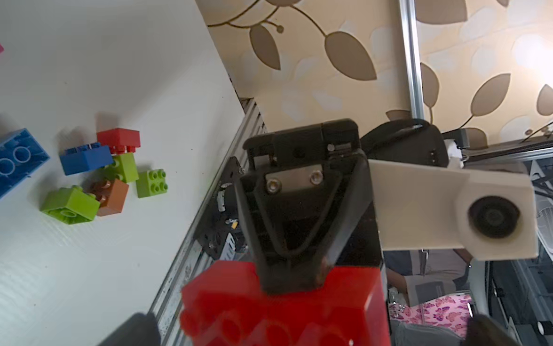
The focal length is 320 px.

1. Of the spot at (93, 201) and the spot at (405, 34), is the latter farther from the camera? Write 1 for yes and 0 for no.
1
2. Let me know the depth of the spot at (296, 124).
855 mm
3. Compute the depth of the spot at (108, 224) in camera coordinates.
392 mm
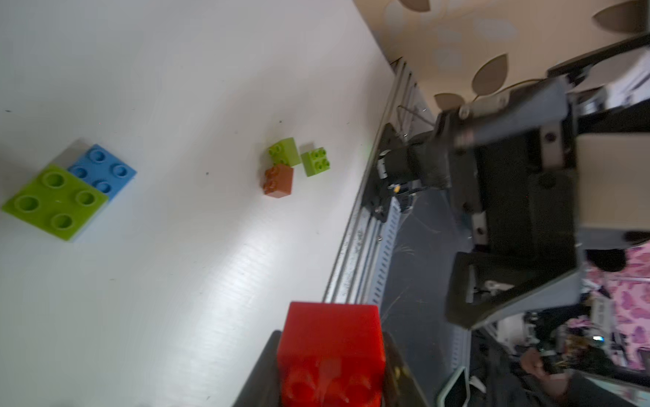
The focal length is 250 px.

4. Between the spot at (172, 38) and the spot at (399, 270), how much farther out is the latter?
227 mm
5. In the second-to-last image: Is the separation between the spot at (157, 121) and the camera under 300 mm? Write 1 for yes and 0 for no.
0
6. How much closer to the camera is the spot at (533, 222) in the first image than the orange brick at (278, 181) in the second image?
144 mm
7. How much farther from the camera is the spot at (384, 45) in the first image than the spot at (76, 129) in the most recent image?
481 mm
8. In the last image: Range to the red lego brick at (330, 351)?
72 mm
